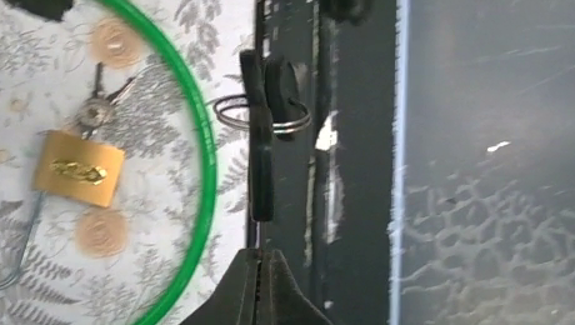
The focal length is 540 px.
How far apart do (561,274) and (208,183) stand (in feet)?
1.148

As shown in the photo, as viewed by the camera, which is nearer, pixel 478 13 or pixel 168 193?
pixel 168 193

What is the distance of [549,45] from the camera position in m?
0.524

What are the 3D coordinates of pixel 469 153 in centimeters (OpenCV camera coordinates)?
(16.4, -0.8, 49.4)

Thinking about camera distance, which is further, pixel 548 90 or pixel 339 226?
pixel 548 90

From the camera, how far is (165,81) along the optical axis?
0.426 metres

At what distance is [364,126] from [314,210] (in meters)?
0.084

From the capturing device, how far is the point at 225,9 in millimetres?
442

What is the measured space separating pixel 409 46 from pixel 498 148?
0.412 feet

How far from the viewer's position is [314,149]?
456 millimetres

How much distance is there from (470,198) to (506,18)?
6.77 inches

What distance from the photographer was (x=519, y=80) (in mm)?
513

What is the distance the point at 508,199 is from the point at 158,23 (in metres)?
0.347

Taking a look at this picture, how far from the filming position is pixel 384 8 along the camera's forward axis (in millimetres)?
477

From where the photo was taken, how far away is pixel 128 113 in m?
0.417

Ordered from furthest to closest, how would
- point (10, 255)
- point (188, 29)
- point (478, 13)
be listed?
point (478, 13) > point (188, 29) > point (10, 255)

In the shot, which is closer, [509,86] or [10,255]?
[10,255]

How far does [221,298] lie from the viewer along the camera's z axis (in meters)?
0.102

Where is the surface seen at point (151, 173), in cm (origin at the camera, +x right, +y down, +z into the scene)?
(-10.7, 0.9, 41.9)

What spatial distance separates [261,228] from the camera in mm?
441

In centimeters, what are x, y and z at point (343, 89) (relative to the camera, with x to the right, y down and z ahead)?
(4.7, -6.2, 46.3)

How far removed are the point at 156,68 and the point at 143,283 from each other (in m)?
0.169

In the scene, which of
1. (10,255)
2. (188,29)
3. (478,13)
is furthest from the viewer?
(478,13)
